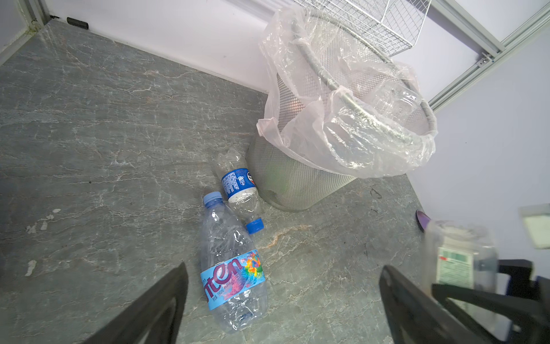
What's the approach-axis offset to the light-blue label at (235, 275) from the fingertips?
13.2 centimetres
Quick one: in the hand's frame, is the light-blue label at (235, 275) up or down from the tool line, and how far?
down by 17.5 centimetres
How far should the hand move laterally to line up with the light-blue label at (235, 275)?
left by 6.2 centimetres
